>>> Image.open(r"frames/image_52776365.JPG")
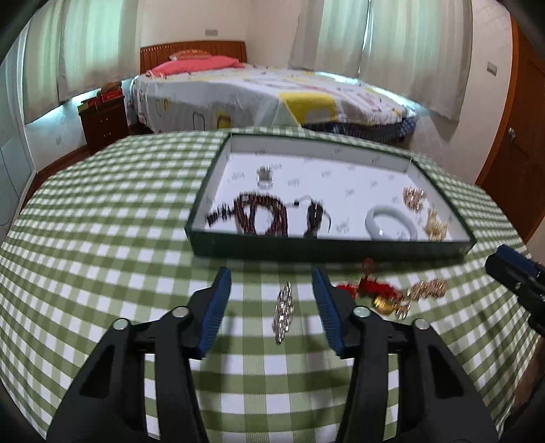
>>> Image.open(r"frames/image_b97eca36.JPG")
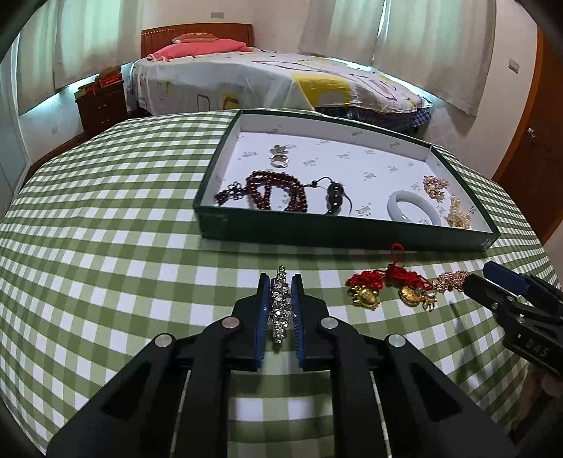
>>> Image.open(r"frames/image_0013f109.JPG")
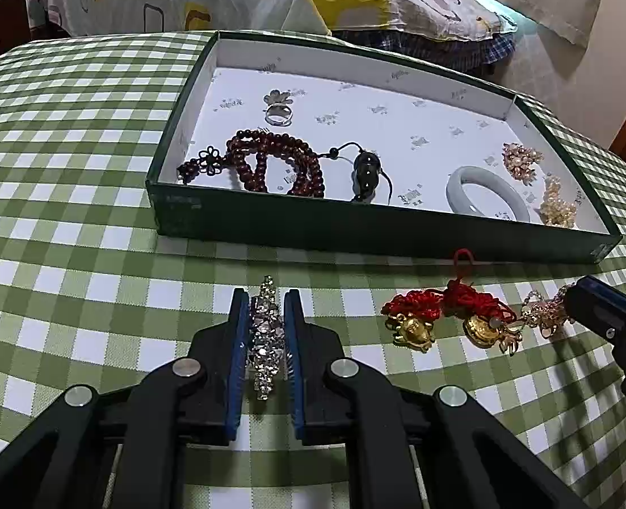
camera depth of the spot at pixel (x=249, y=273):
6.2 inches
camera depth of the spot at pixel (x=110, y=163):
7.1 inches
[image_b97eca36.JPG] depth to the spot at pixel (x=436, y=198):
9.7 inches
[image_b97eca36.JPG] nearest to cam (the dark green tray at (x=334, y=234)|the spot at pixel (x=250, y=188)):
the dark green tray at (x=334, y=234)
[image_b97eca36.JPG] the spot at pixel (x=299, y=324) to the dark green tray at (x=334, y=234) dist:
3.5 inches
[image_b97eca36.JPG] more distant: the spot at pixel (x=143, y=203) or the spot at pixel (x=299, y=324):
the spot at pixel (x=143, y=203)
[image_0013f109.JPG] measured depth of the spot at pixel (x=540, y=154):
10.4 inches
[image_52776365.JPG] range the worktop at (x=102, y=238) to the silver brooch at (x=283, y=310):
8.0 inches
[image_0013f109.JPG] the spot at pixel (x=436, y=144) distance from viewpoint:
10.5 inches
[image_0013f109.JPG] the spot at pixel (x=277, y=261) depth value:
6.5 inches
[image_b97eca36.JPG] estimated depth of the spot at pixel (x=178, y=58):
46.0 inches
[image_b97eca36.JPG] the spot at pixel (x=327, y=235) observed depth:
6.2 inches
